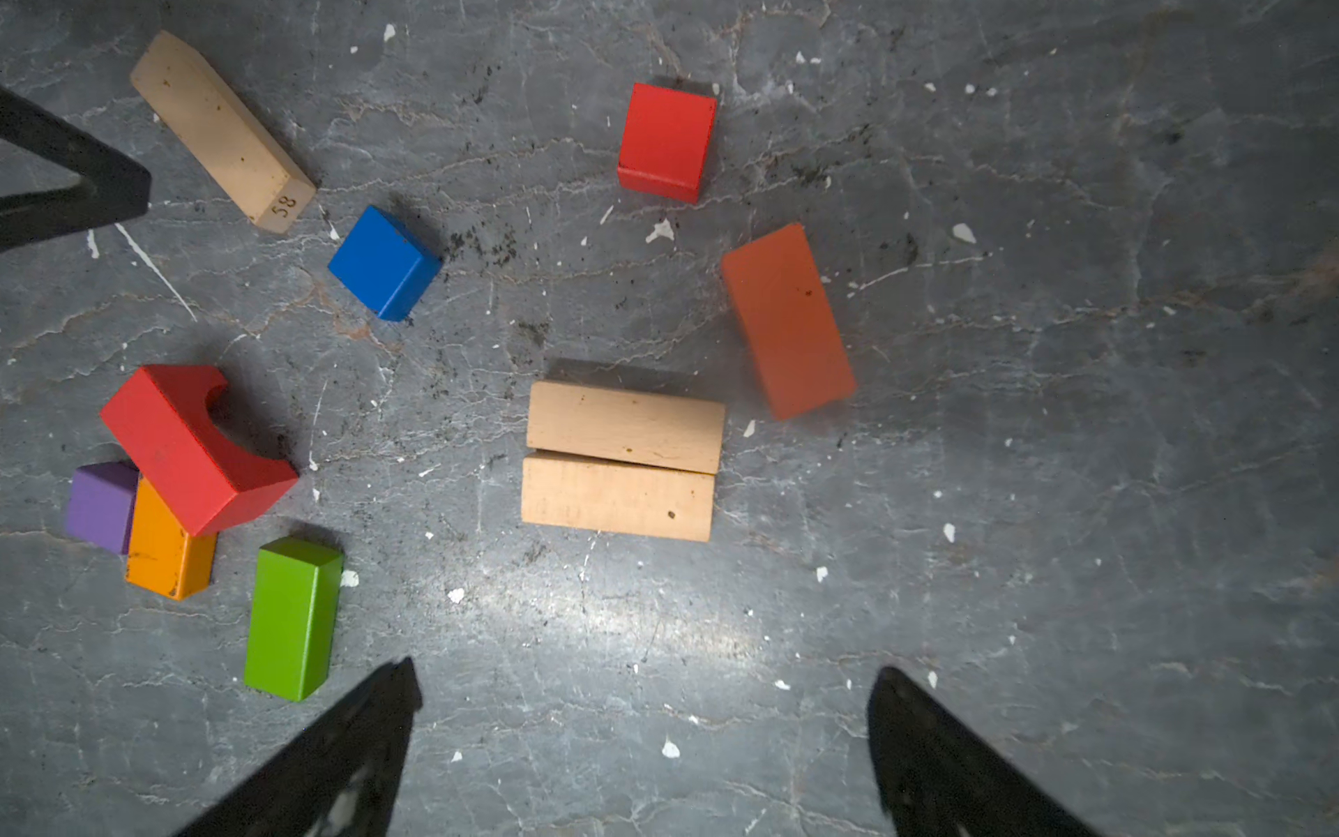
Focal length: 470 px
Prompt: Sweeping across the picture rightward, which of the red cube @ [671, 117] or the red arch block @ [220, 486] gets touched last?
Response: the red cube

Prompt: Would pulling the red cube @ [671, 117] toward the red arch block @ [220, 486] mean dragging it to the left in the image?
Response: yes

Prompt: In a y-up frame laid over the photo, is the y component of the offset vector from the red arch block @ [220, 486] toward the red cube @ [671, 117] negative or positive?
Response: positive

